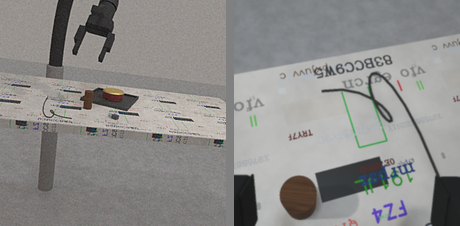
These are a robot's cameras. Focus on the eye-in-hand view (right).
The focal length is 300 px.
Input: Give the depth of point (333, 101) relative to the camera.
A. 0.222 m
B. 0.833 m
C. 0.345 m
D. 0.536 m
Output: C. 0.345 m
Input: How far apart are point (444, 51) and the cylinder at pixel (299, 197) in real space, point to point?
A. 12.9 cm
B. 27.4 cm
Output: B. 27.4 cm
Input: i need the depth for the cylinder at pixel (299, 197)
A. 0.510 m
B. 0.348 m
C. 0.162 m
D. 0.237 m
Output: D. 0.237 m
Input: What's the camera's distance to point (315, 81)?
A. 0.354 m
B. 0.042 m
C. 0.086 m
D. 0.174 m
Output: A. 0.354 m
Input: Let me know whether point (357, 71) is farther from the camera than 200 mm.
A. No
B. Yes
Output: B. Yes
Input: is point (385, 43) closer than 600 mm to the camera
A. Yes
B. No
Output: B. No
